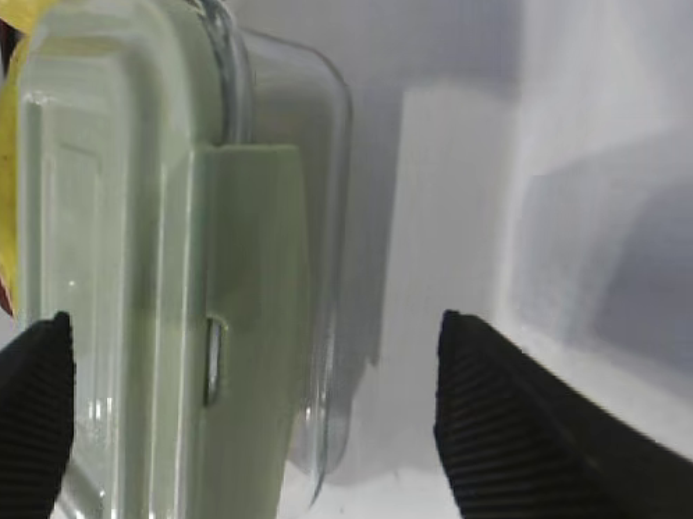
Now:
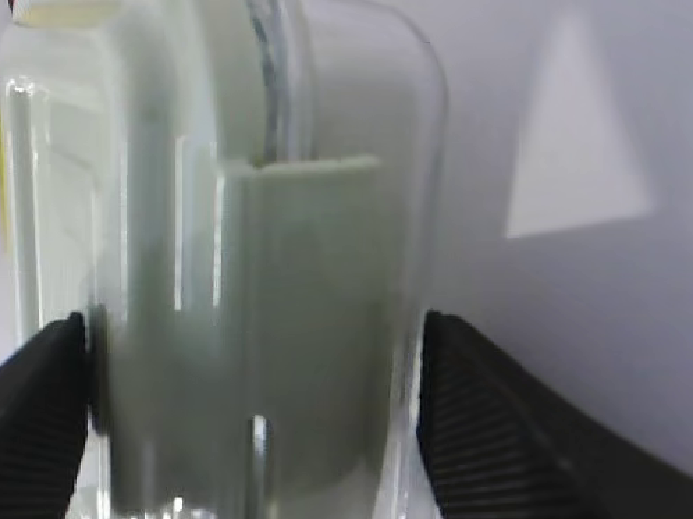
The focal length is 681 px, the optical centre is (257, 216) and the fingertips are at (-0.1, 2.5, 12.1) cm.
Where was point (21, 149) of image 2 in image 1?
[34, 148]
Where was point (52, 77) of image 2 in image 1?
[65, 91]
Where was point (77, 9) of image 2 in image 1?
[89, 42]
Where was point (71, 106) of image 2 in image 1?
[81, 112]
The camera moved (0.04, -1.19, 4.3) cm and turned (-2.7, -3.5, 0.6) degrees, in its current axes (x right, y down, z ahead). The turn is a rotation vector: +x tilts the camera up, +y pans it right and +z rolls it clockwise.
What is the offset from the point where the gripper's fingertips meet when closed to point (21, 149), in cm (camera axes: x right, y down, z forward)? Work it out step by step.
Match in image 1: (34, 148)
Lens distortion: small
With the camera's turn undone = (34, 148) rotated by (2.7, 3.5, -0.6) degrees = (77, 119)
Parallax in x = 77 - 21 = 56 px
Pixels from centre = 77 - 257 = -180 px
Depth = (focal length * move right - pixels from centre * move ahead) / parallax = (681 * 0.04 - (-180) * 4.3) / 56 = (27.24 - (-774)) / 56 = 801.24 / 56 = 14.3 cm
Right of the camera = (x - centre x) * depth / focal length = (21 - 257) * 14.3 / 681 = -5.0 cm
Down from the camera = (y - centre y) * depth / focal length = (149 - 216) * 14.3 / 681 = -1.4 cm
Offset = (right, down, depth) - fingertips = (-5.0, -1.4, 14.3) - (-0.1, 2.5, 12.1) = (-4.9, -3.9, 2.2) cm
Between the fingers? no
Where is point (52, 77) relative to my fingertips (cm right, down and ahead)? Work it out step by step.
Match in image 1: (65, 91)
Lens distortion: small
With the camera's turn undone = (65, 91) rotated by (2.7, 3.5, -0.6) degrees = (106, 61)
Parallax in x = 106 - 52 = 54 px
Pixels from centre = 106 - 257 = -151 px
Depth = (focal length * move right - pixels from centre * move ahead) / parallax = (681 * 0.04 - (-151) * 4.3) / 54 = (27.24 - (-649.3)) / 54 = 676.54 / 54 = 12.5 cm
Right of the camera = (x - centre x) * depth / focal length = (52 - 257) * 12.5 / 681 = -3.8 cm
Down from the camera = (y - centre y) * depth / focal length = (77 - 216) * 12.5 / 681 = -2.6 cm
Offset = (right, down, depth) - fingertips = (-3.8, -2.6, 12.5) - (-0.1, 2.5, 12.1) = (-3.7, -5.1, 0.4) cm
Between the fingers? no
